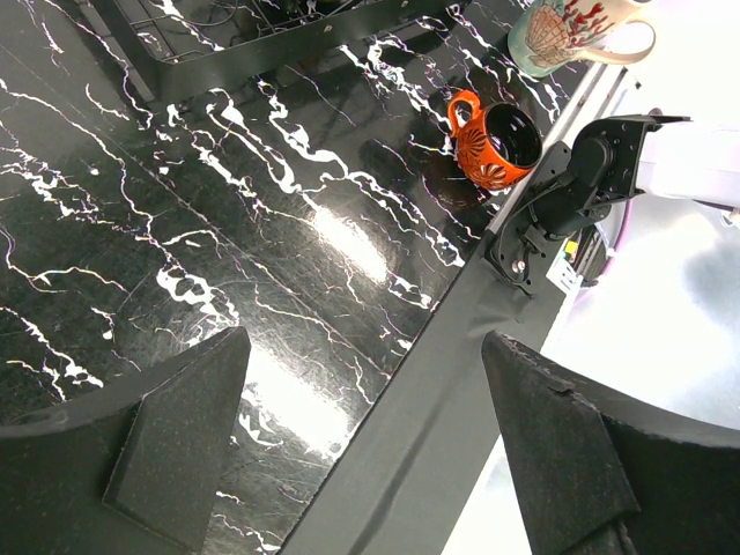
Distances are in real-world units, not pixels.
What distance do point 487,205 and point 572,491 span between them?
0.429 metres

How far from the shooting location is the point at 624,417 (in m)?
0.077

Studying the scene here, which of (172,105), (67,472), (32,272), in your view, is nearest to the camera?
(67,472)

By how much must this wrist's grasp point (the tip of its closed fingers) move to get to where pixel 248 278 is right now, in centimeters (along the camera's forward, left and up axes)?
(22.1, 10.0, 2.2)

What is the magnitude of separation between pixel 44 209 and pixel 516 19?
57.0 cm

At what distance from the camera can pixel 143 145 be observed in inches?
14.23

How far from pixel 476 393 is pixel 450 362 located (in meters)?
0.040

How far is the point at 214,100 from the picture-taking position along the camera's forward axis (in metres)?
0.394

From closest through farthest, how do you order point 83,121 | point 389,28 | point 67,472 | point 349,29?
point 67,472 < point 83,121 < point 349,29 < point 389,28

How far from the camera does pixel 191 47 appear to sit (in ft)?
1.299

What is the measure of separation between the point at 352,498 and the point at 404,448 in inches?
2.36

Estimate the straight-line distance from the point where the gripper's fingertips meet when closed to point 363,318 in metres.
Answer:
0.254

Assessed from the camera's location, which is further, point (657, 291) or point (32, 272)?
point (657, 291)

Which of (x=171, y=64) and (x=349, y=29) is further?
(x=349, y=29)

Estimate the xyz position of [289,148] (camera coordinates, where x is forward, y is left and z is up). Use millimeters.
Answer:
(411, 75, 122)

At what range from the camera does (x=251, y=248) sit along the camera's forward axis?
1.238ft

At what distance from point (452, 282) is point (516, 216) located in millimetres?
106

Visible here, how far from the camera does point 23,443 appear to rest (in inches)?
2.11

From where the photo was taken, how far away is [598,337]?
50.4 centimetres

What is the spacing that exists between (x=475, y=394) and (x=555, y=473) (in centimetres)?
34.4

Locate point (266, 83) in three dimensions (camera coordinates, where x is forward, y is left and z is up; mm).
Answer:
(417, 98, 184)

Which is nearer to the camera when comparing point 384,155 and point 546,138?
point 384,155

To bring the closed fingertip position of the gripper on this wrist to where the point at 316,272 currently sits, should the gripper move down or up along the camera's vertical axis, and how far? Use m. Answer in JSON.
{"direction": "up", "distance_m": 0.028}

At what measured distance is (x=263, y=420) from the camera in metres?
0.351

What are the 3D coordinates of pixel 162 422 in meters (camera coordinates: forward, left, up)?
(0.088, 0.041, -0.028)

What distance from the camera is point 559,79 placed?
58.2 cm

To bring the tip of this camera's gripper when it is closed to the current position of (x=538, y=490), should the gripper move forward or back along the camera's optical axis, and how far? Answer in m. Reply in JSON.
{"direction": "back", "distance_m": 0.046}
